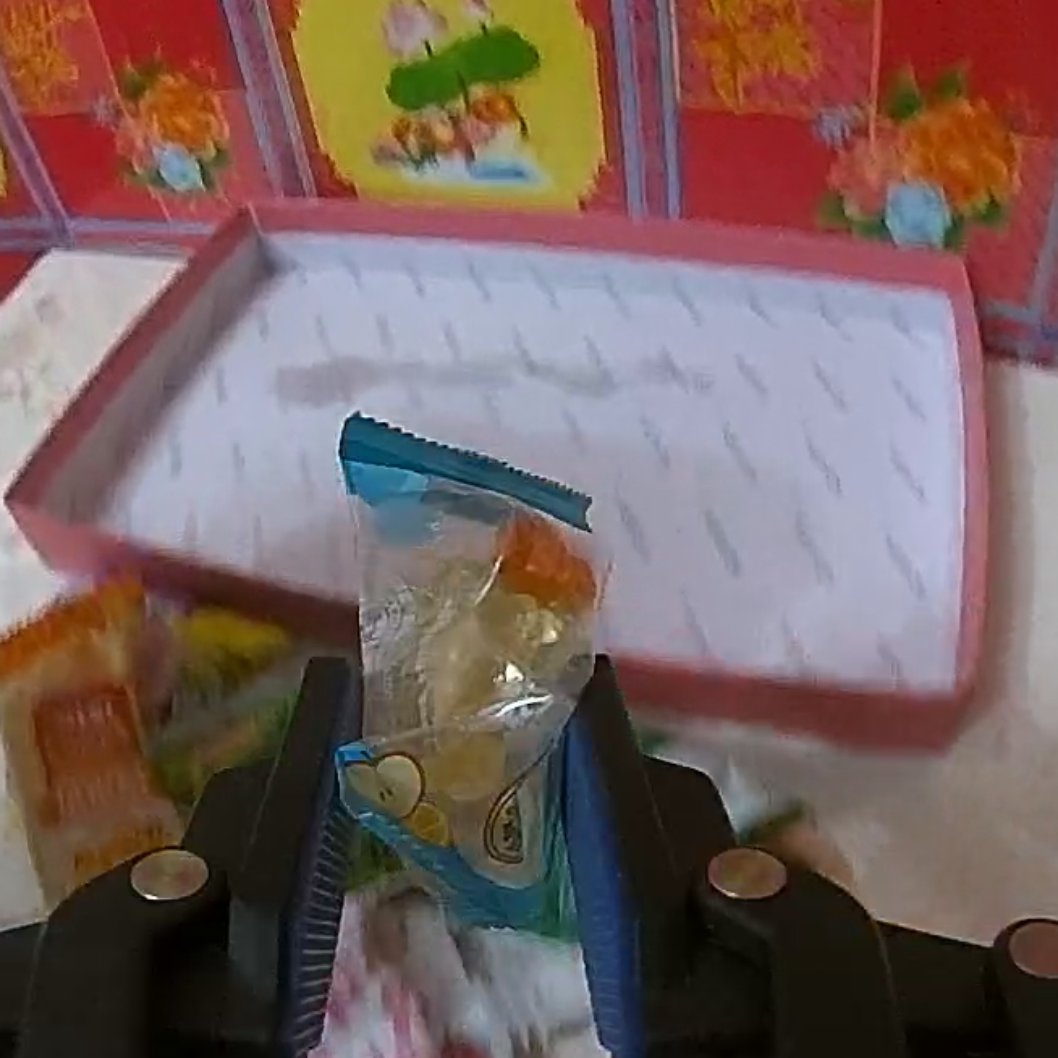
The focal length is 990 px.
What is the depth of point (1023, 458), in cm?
28.3
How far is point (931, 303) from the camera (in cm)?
31.6
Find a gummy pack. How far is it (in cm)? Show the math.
Pixel: (476, 558)
Opposite edges: (363, 671), (589, 671)
Size in the image = 589 - 363 = 226 px
Actual size ≈ 2.6 cm
Distance = focal length × actual size / size in the image = 990 × 2.6 / 226 = 11.4 cm
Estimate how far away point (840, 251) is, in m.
0.321
